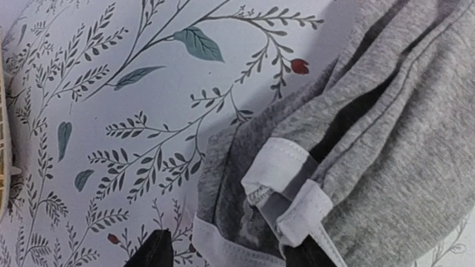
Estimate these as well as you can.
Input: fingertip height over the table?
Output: The tips are 1.6 inches up.
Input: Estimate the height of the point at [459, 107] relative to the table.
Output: It's 0.9 inches up.
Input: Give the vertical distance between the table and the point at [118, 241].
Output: Its height is 0.0 inches.
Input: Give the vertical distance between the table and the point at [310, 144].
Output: It's 1.3 inches up.
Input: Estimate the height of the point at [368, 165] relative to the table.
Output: It's 1.3 inches up.
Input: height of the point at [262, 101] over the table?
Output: It's 0.0 inches up.
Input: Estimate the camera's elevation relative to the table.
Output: The camera is at 5.4 inches.
